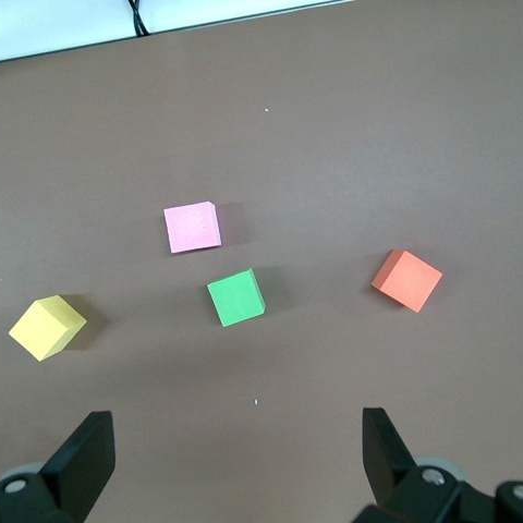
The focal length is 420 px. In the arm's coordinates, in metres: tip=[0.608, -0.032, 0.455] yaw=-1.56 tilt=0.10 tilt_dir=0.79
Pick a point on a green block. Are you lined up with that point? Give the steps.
Green block: at (238, 300)
Where the gripper would land: (277, 288)
Gap right in the picture ≈ -0.051 m
Gap up in the picture ≈ -0.008 m
Picture right, in the arm's axes = (cos(yaw), sin(yaw)) = (cos(-1.56), sin(-1.56)) = (0.011, -1.000)
Picture up, in the arm's axes = (-sin(yaw), cos(yaw)) = (1.000, 0.011)
Move = gap right × picture right + gap up × picture up = -0.051 × (0.011, -1.000) + (-0.008) × (1.000, 0.011) = (-0.009, 0.051) m
New position = tip + move = (0.608, -0.032) + (-0.009, 0.051) = (0.599, 0.019) m
Length of the move = √((-0.009)² + 0.051²) = 0.052 m
Lined up (within 0.02 m)? 0.052 ≥ 0.02, so no
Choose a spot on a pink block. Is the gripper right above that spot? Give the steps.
Pink block: at (192, 223)
Where the gripper would land: (277, 288)
Gap right in the picture ≈ -0.111 m
Gap up in the picture ≈ 0.094 m
Picture right, in the arm's axes = (cos(yaw), sin(yaw)) = (cos(-1.56), sin(-1.56)) = (0.011, -1.000)
Picture up, in the arm's axes = (-sin(yaw), cos(yaw)) = (1.000, 0.011)
Move = gap right × picture right + gap up × picture up = -0.111 × (0.011, -1.000) + 0.094 × (1.000, 0.011) = (0.093, 0.112) m
New position = tip + move = (0.608, -0.032) + (0.093, 0.112) = (0.701, 0.080) m
Length of the move = √(0.093² + 0.112²) = 0.146 m
Lined up (within 0.02 m)? 0.146 ≥ 0.02, so no
